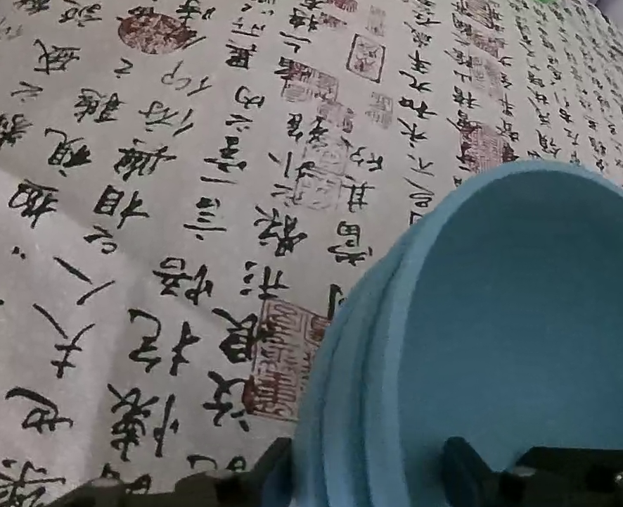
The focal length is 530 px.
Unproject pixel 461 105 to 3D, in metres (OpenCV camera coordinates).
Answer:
(0.104, -0.108, 0.355)

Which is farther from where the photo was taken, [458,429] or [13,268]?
[13,268]

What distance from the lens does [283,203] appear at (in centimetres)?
25.2

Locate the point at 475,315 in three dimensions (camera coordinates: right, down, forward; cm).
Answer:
(5.5, 2.0, 16.9)

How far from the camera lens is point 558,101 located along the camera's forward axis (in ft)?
1.406

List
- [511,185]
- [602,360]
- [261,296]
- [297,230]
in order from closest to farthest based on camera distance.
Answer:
[511,185] < [602,360] < [261,296] < [297,230]

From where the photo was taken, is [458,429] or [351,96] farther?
[351,96]

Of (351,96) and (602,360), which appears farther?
(351,96)

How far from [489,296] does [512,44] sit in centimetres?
37.5

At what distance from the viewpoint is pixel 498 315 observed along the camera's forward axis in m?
0.173

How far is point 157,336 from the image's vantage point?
0.649ft

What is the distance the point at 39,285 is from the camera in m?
0.189

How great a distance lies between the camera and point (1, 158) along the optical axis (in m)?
0.207

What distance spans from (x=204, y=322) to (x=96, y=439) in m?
0.064

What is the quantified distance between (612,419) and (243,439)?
0.144 m

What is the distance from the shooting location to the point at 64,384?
0.572 feet

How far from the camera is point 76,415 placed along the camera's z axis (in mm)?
170

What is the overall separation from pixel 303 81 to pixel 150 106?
0.094 meters

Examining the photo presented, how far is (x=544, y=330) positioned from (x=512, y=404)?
0.030 metres

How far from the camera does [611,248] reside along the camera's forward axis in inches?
6.31

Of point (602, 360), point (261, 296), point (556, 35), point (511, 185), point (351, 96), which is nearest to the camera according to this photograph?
point (511, 185)

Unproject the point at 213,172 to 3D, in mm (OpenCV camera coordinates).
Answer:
(-47, -39, 246)

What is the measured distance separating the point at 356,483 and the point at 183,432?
0.114 meters
